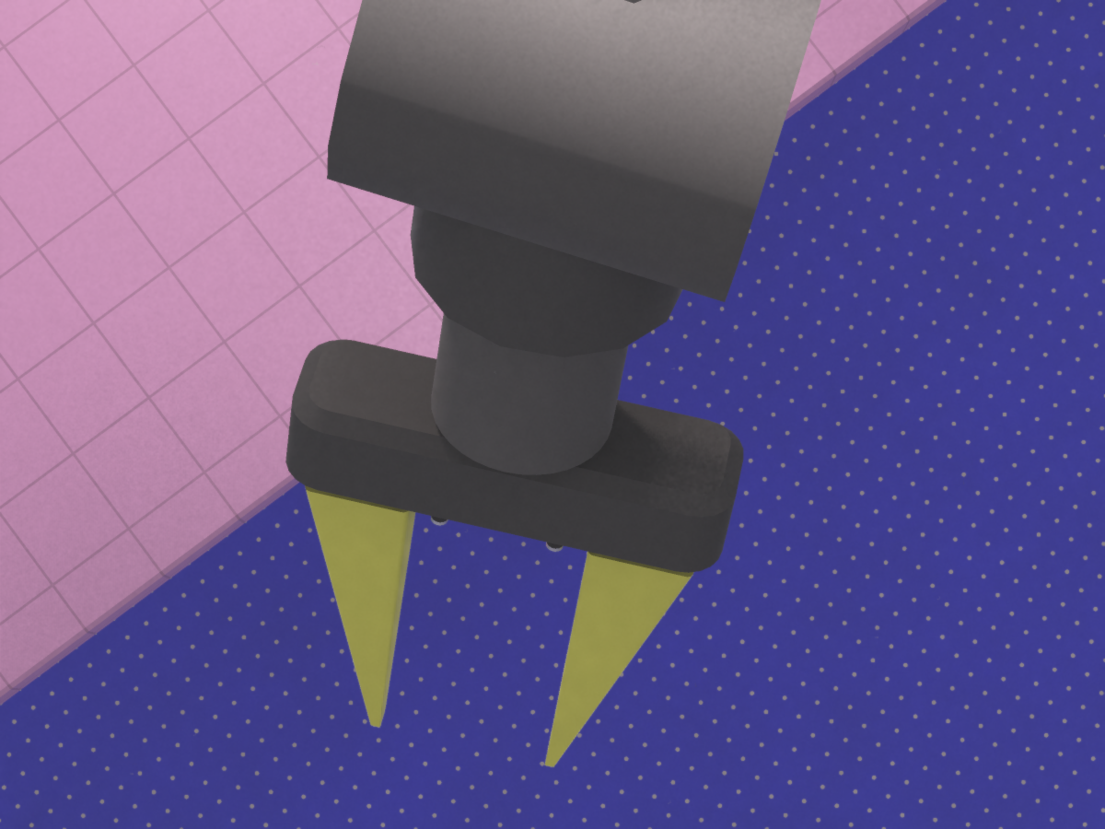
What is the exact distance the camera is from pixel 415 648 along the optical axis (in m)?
2.067

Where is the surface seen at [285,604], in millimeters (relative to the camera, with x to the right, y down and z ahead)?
(-165, 118, 2069)

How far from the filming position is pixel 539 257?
0.856 m

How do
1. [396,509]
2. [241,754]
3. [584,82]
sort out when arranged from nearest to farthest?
[584,82]
[396,509]
[241,754]

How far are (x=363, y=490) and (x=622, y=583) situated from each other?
3.22 inches

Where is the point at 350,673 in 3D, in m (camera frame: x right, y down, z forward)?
(-0.125, 0.160, 2.065)

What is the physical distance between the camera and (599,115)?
0.811m

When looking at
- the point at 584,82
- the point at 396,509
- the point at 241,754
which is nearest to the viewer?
the point at 584,82

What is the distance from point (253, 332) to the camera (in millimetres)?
1419

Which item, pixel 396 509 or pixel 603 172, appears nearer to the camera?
pixel 603 172

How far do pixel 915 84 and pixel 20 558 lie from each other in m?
0.868

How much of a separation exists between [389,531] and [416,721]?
3.604ft

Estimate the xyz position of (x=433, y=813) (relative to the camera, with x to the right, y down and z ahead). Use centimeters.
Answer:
(-7.3, 24.5, 205.8)

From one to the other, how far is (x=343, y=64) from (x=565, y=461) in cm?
53.6

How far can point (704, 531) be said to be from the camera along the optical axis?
94.1 cm

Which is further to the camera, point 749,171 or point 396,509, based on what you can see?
point 396,509

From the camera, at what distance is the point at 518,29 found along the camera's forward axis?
2.651 feet

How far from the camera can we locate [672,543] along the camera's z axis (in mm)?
945

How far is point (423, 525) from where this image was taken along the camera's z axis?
2074 millimetres

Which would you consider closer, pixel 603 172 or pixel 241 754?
pixel 603 172

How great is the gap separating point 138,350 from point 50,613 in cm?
11.7

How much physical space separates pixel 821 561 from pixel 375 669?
1.070 meters

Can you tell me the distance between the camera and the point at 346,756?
2061 mm
